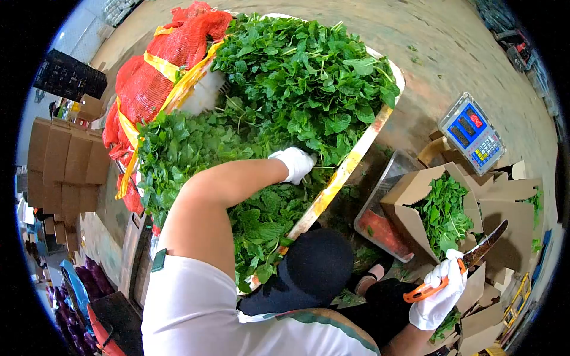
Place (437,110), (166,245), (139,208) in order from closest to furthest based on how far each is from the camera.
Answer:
1. (166,245)
2. (139,208)
3. (437,110)

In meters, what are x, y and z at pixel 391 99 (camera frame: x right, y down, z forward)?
(0.195, -0.160, 0.287)

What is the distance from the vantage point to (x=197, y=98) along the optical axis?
0.440 meters

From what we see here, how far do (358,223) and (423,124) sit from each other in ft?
1.727

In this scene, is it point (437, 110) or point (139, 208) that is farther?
point (437, 110)

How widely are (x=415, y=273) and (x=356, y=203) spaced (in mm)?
445

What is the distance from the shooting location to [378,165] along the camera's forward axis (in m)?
0.658

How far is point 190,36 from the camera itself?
342 millimetres

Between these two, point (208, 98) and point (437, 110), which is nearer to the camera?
point (208, 98)

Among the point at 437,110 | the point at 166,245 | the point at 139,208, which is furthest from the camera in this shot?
the point at 437,110

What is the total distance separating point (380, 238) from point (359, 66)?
518 millimetres

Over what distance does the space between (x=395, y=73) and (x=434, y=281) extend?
1.398 ft

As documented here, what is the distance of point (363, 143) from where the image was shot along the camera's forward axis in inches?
13.02

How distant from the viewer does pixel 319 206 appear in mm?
327

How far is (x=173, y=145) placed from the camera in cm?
32.8

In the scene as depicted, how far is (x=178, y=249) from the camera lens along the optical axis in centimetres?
13.5

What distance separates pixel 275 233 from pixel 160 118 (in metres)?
0.392

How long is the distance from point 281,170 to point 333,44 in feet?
0.912

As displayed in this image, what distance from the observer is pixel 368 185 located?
662mm

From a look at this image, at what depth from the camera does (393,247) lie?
53.7 cm

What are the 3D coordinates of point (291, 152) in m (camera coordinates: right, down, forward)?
(0.002, -0.070, 0.430)

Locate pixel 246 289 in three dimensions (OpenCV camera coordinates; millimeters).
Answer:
(-72, 175, 253)
